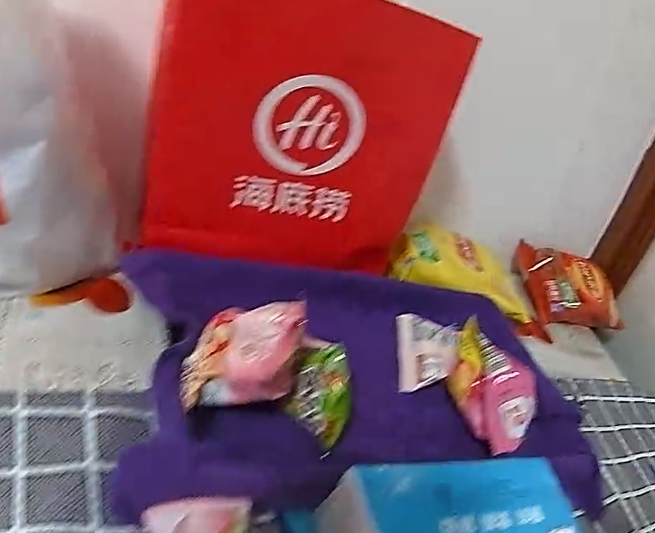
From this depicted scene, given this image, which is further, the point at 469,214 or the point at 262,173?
the point at 469,214

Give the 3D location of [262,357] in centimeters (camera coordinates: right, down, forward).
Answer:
(-3.5, 5.0, 27.4)

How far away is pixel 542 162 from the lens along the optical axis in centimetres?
63.2

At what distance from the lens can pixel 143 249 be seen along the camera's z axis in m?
0.378

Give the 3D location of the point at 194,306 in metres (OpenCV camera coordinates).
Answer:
(-0.100, 0.029, 0.374)

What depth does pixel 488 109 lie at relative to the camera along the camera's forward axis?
22.19 inches

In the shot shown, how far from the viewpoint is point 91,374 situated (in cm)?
30.5

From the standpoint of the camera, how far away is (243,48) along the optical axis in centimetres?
33.6

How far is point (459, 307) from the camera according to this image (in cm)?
49.7

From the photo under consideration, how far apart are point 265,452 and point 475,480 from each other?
127 mm

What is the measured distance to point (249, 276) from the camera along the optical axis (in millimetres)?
411

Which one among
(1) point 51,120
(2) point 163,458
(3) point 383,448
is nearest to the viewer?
(2) point 163,458

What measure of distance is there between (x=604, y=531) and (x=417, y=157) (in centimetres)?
34.6

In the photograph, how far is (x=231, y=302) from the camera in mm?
398

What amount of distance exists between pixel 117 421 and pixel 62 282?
15.0 cm

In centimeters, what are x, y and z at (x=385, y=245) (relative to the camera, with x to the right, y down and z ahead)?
(5.3, -2.0, 46.9)

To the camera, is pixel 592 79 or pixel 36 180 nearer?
pixel 36 180

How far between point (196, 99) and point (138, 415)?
8.79 inches

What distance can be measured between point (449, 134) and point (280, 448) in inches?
16.41

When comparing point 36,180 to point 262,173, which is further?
point 262,173

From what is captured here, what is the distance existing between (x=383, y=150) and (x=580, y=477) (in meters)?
0.304

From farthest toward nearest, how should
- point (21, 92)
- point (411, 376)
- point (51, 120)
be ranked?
point (411, 376)
point (51, 120)
point (21, 92)

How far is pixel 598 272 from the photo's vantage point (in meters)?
0.699
